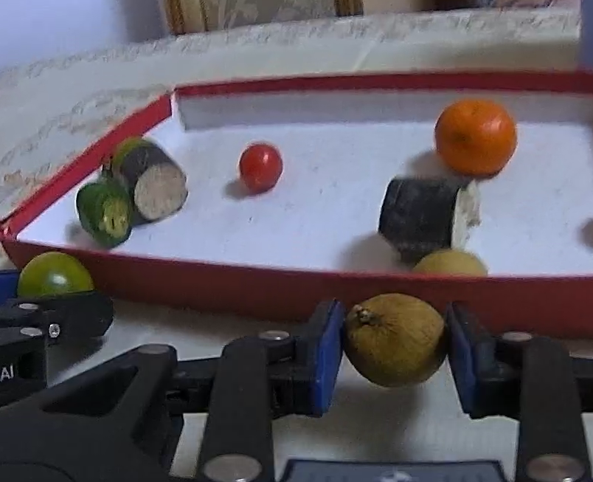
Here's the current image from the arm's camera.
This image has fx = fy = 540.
shallower of the point at column 136, row 428 and the point at column 492, row 429:
the point at column 136, row 428
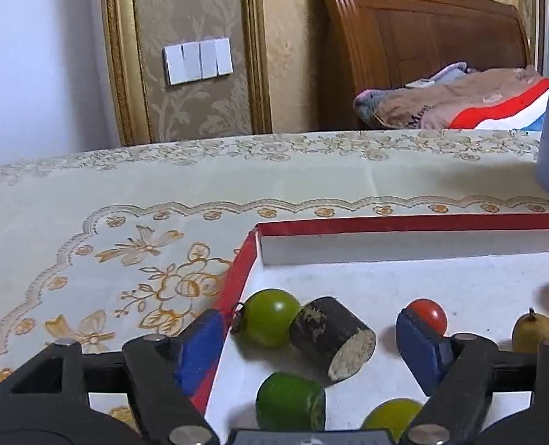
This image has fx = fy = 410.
shallower of the point at column 508, row 376 and the point at column 310, row 223:
the point at column 508, row 376
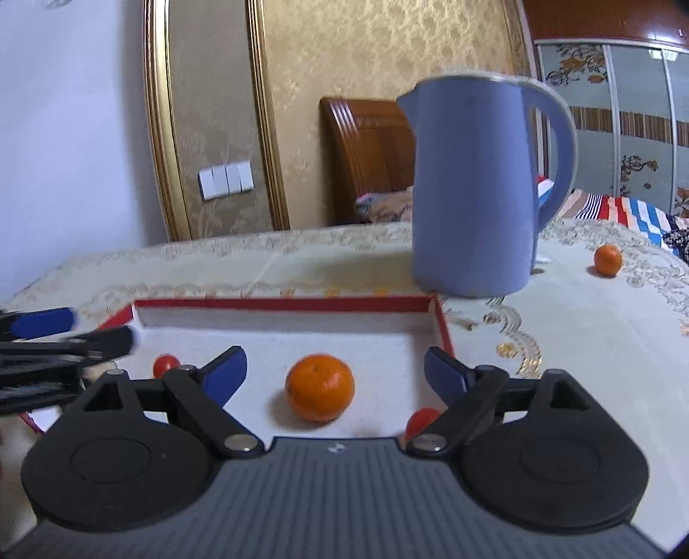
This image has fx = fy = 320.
shallower of the point at column 127, row 139 and the point at column 374, row 75:
the point at column 127, row 139
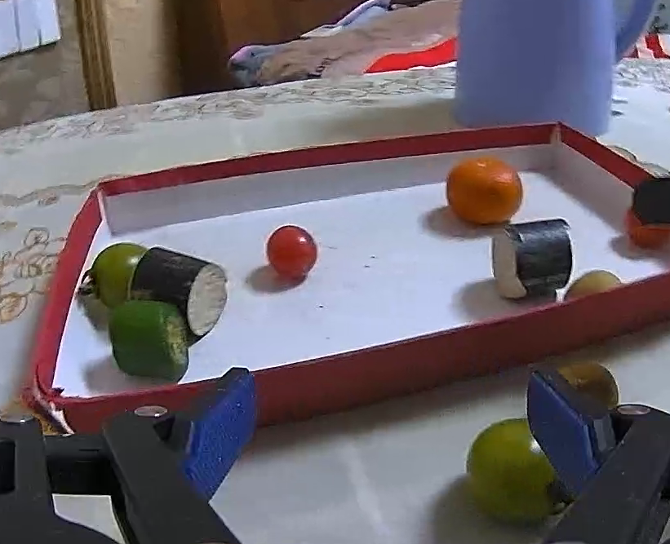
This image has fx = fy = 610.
shallower of the point at column 343, row 453 and the point at column 56, row 99:
the point at column 343, row 453
